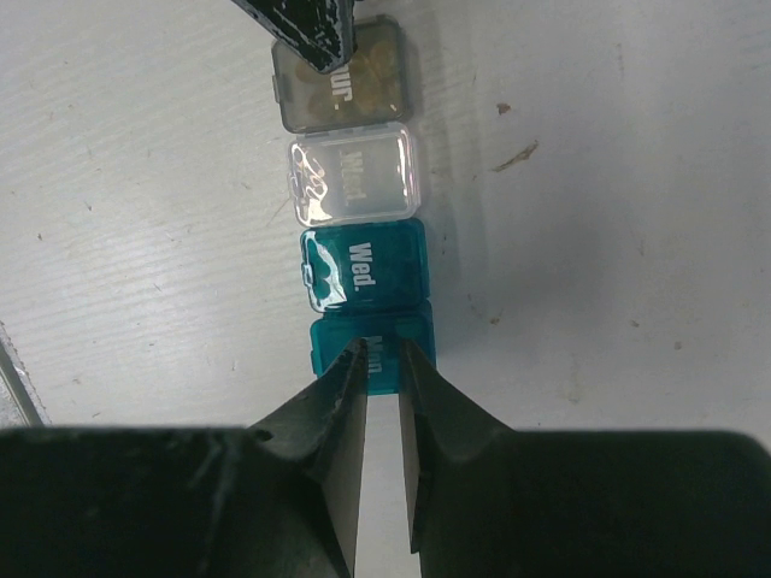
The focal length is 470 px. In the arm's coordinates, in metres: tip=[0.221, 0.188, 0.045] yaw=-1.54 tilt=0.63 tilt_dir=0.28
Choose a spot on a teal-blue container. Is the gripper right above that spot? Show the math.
Teal-blue container: at (362, 271)
Where the gripper would land: (384, 343)
Offset right in the picture ≈ -0.008 m
Offset up in the picture ≈ 0.024 m
Picture right, in the arm's axes = (cos(yaw), sin(yaw)) = (cos(-1.54), sin(-1.54)) = (0.031, -1.000)
Picture up, in the arm's axes = (-sin(yaw), cos(yaw)) = (1.000, 0.031)
Move = offset right × picture right + offset up × picture up = -0.008 × (0.031, -1.000) + 0.024 × (1.000, 0.031) = (0.024, 0.009) m
New position = tip + move = (0.221, 0.188) + (0.024, 0.009) = (0.245, 0.197) m
Length of the move = √(0.024² + 0.009²) = 0.026 m
Lined up (within 0.02 m)? 0.026 ≥ 0.02, so no
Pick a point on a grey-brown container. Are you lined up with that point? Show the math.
Grey-brown container: at (362, 102)
Where the gripper would land: (384, 343)
Offset right in the picture ≈ -0.008 m
Offset up in the picture ≈ 0.074 m
Picture right, in the arm's axes = (cos(yaw), sin(yaw)) = (cos(-1.54), sin(-1.54)) = (0.031, -1.000)
Picture up, in the arm's axes = (-sin(yaw), cos(yaw)) = (1.000, 0.031)
Move = offset right × picture right + offset up × picture up = -0.008 × (0.031, -1.000) + 0.074 × (1.000, 0.031) = (0.074, 0.010) m
New position = tip + move = (0.221, 0.188) + (0.074, 0.010) = (0.295, 0.198) m
Length of the move = √(0.074² + 0.010²) = 0.075 m
Lined up (within 0.02 m)? 0.075 ≥ 0.02, so no
